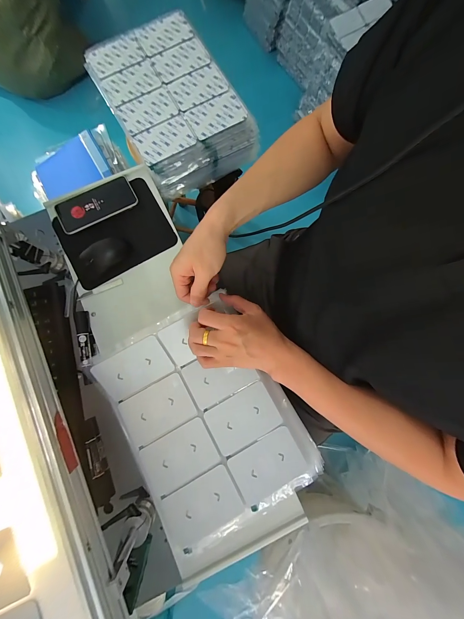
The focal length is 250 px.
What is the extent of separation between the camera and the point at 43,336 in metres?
0.448

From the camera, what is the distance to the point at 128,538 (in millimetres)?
395

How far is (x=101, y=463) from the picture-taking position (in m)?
0.444

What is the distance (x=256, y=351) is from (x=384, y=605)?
55.9 cm

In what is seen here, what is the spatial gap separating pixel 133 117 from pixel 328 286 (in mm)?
537

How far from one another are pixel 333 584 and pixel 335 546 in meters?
0.092

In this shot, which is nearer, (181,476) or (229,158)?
(181,476)

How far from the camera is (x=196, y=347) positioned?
0.366 meters

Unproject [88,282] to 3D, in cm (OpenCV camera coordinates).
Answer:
(-29.1, -5.5, 47.8)

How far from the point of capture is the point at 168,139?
1.620 feet

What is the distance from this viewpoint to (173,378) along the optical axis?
0.428 metres

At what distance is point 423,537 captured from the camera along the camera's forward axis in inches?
24.28

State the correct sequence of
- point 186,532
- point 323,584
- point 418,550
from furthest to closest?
point 418,550
point 323,584
point 186,532

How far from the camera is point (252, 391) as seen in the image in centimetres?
43.3

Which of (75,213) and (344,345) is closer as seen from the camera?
(344,345)

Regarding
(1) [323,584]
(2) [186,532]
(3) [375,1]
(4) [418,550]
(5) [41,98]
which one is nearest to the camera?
(2) [186,532]

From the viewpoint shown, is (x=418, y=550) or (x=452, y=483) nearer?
(x=452, y=483)

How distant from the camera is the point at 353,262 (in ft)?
0.913

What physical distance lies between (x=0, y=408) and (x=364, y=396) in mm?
482

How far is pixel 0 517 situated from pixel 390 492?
0.780 metres

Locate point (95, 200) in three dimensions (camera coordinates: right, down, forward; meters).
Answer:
(-0.292, -0.233, 0.499)

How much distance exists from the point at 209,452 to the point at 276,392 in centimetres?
14.9

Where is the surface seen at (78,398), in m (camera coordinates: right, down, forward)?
(-0.294, 0.169, 0.459)
